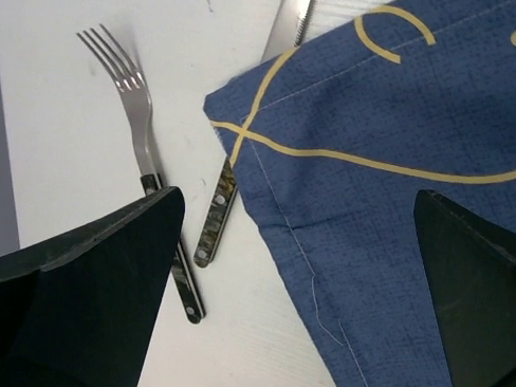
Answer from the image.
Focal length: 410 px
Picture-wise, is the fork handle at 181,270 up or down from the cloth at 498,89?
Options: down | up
down
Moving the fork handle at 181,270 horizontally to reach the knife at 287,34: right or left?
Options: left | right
right
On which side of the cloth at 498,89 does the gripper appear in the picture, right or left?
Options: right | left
left
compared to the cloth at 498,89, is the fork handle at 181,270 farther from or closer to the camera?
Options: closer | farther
farther
